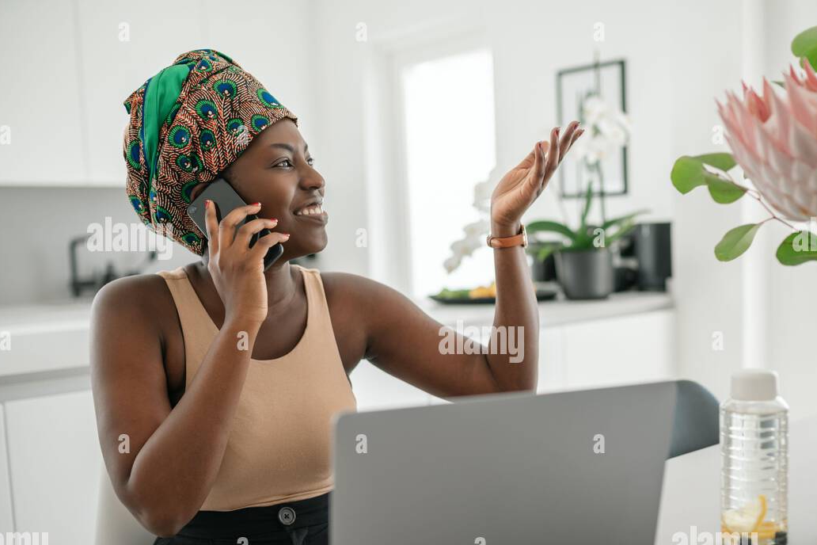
> please estimate depth for point (x=215, y=96)
Use a full sentence.
In camera coordinates, point (x=215, y=96) has a depth of 1.86 m.
> What's the spatial distance between the smartphone at pixel (x=223, y=209) and the silver laptop at pixel (x=488, y=508)? Use a full sentence.
The real-world distance between the smartphone at pixel (x=223, y=209) and the silver laptop at pixel (x=488, y=508) is approximately 0.73 m.
> camera to the smartphone at pixel (x=223, y=209) distance pls
Use a full sentence.
The smartphone at pixel (x=223, y=209) has a depth from the camera of 1.88 m.
> Camera-to-plastic water bottle at pixel (x=754, y=462) range? Use a full sentence.
The z-distance from the camera to the plastic water bottle at pixel (x=754, y=462) is 1.53 m.
> Identify whichever of the silver laptop at pixel (x=488, y=508) and point (x=506, y=202) lies farther from the camera. Use a full sentence.
Of the silver laptop at pixel (x=488, y=508) and point (x=506, y=202), the camera is farther from point (x=506, y=202).
